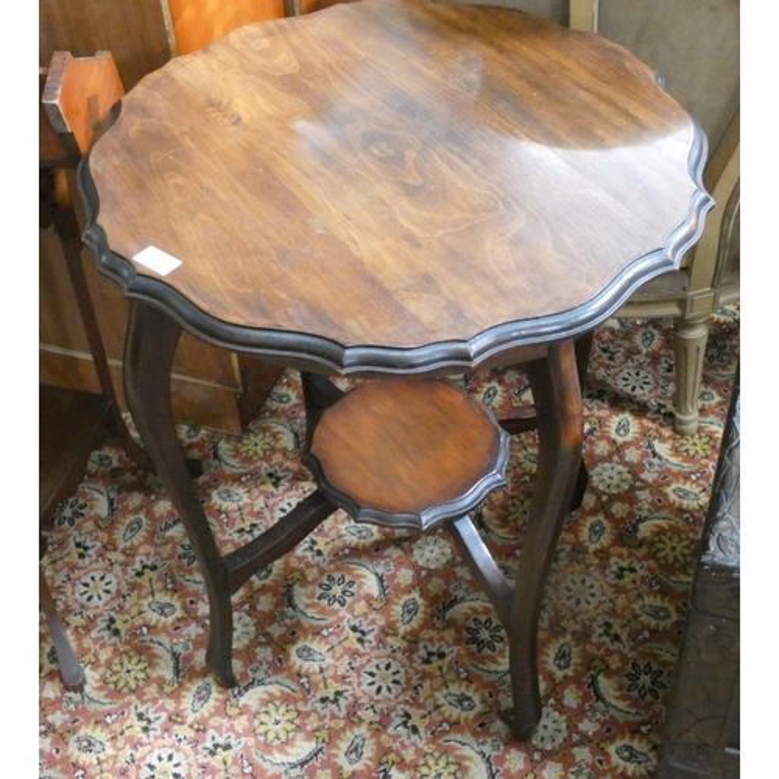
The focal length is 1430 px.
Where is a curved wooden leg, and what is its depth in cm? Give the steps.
Pixel: (544, 516)
Edge pixels: (516, 737), (569, 338)
Span in the image = sqrt((569 - 516)^2 + (737 - 338)^2) = 403 px
Actual span ≈ 52.0 cm
Depth = focal length * actual span / span in the image = 1430 * 52.0 / 403 = 184.5 cm
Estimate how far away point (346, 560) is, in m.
2.442
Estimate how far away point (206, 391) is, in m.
2.627
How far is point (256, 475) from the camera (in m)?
2.601
